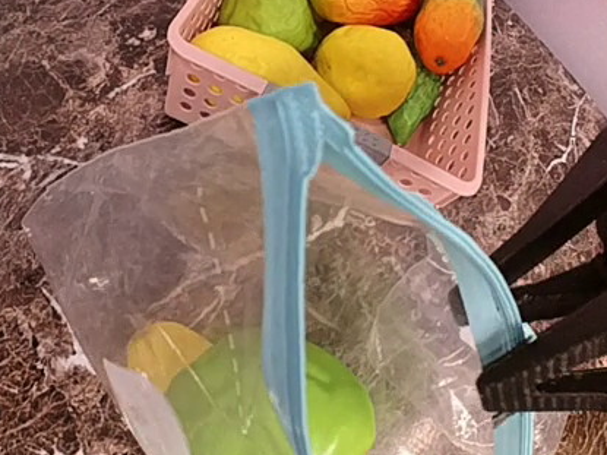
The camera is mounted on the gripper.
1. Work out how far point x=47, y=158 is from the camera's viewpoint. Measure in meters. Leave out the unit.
0.291
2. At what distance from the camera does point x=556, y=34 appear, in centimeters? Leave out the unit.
57.9
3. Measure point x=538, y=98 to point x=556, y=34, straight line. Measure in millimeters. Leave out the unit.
148
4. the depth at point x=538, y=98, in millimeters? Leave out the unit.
515
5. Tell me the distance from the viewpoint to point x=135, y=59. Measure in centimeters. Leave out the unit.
34.2
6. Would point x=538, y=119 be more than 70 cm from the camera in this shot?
no
